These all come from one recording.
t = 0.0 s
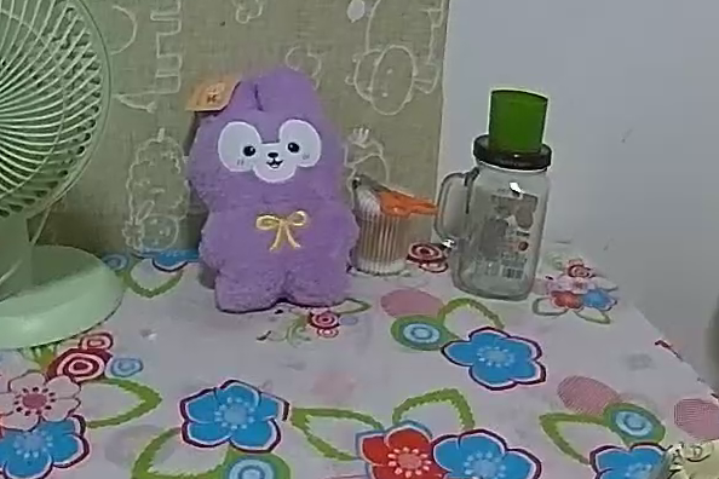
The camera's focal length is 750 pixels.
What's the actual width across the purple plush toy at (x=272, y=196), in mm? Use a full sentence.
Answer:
The estimated width of the purple plush toy at (x=272, y=196) is 128mm.
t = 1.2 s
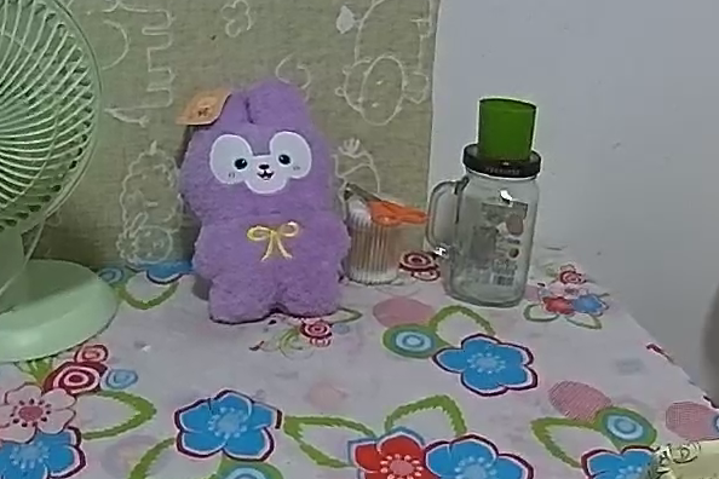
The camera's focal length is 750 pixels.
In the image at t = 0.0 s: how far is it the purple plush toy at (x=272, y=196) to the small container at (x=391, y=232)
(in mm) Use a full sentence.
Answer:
From the purple plush toy at (x=272, y=196) to the small container at (x=391, y=232) it is 135mm.
